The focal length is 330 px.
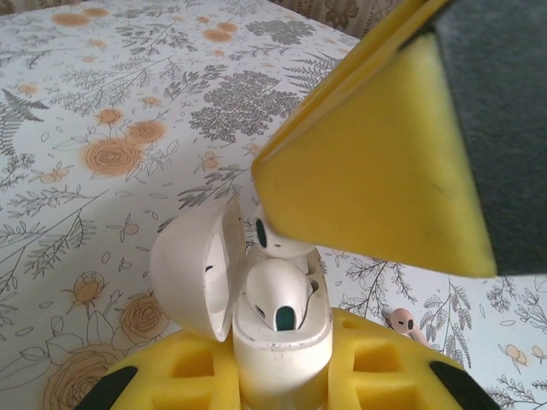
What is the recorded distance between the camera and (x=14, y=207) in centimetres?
21.9

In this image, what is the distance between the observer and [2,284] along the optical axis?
0.607 ft

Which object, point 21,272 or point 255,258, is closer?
point 255,258

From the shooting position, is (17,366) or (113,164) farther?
(113,164)

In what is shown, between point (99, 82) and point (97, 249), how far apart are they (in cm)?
20.6

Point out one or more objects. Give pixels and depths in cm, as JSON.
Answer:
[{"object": "case", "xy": [284, 360], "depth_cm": 5.8}]

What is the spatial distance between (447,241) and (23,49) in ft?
1.471

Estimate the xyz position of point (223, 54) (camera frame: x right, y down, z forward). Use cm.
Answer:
(-6.9, -19.7, 43.1)

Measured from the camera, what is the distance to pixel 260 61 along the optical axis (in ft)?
1.441

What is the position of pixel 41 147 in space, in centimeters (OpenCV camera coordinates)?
(-18.6, -4.6, 26.0)

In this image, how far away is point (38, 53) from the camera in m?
0.348

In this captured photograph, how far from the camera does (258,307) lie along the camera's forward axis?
0.211 ft

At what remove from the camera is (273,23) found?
54.1cm

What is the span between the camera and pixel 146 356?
6.7 centimetres

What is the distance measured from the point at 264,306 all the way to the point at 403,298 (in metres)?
0.199

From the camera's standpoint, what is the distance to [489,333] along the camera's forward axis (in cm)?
22.8

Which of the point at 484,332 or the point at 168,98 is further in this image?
the point at 168,98

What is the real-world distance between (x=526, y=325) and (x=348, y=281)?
134mm
